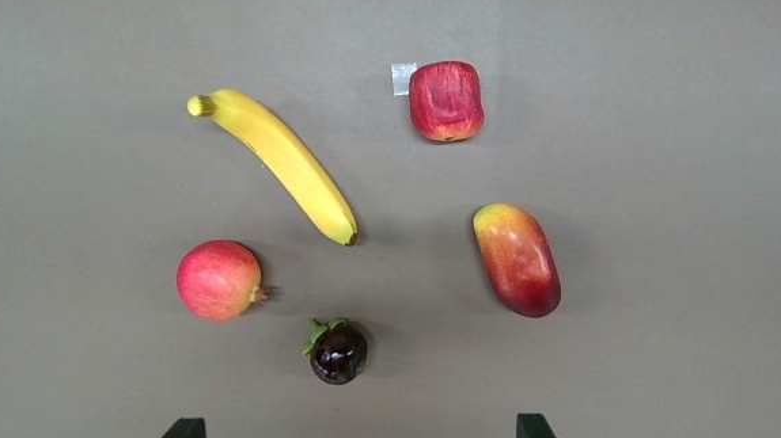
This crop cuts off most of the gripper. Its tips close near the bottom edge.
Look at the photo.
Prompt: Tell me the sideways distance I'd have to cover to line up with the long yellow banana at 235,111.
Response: Left 137 mm.

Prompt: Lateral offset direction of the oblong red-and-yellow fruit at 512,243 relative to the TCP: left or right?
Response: Right.

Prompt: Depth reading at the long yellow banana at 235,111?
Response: 476 mm.

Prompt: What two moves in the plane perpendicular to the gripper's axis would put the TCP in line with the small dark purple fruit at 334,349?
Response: Left 53 mm, then down 87 mm.

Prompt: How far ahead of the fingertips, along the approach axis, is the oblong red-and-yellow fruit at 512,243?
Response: 327 mm.

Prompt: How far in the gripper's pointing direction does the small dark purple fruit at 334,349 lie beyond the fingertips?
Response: 349 mm.

